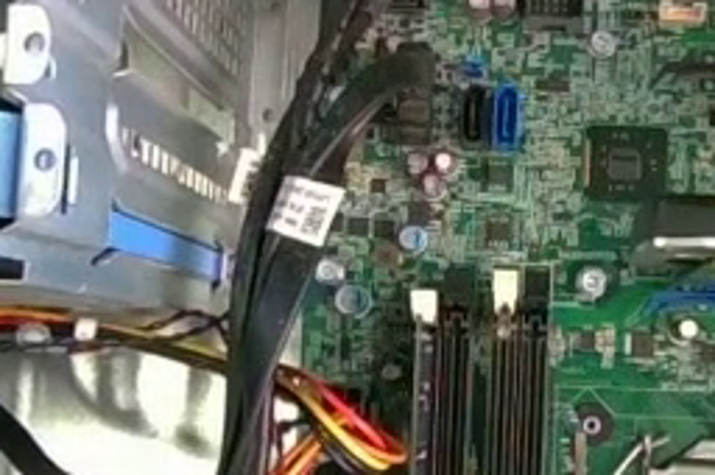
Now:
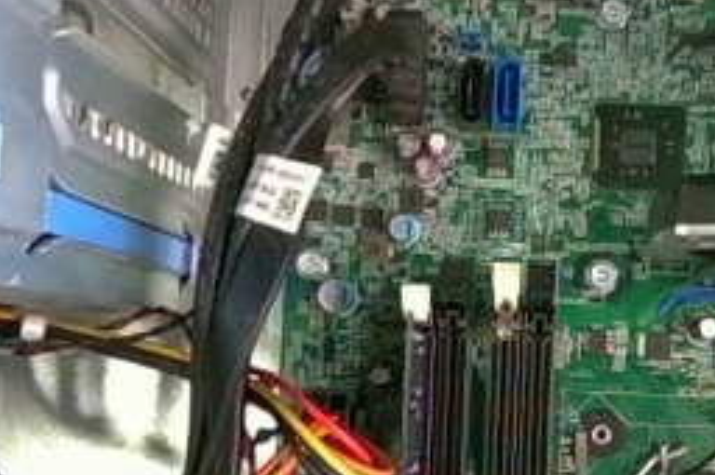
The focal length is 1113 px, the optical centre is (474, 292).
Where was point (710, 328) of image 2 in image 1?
[690, 328]
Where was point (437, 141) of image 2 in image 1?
[442, 159]
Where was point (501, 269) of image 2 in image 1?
[500, 276]
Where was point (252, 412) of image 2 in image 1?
[279, 404]
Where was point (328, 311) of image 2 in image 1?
[344, 313]
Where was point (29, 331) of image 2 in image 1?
[82, 331]
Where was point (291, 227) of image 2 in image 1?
[318, 241]
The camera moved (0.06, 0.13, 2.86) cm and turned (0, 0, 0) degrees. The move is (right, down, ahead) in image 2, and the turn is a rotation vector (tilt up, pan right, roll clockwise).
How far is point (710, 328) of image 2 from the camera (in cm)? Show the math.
Match in image 1: (690, 328)
Lens distortion: small
Without the rotation = (690, 328) rotated by (0, 0, 0) degrees = (690, 328)
Shift in x = 690 - 710 = -20 px
Pixels from centre = 690 - 474 = 216 px
Depth = (focal length * move right - pixels from centre * move ahead) / shift = (1113 * 0.06 - 216 * 2.86) / (-20) = (66.78 - 617.76) / (-20) = -550.98 / (-20) = 27.5 cm
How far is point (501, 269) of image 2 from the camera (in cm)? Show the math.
Match in image 1: (500, 276)
Lens distortion: small
Without the rotation = (500, 276) rotated by (0, 0, 0) degrees = (500, 276)
Shift in y = 276 - 269 = 7 px, too small to triangulate
Depth ~ 26.0 cm
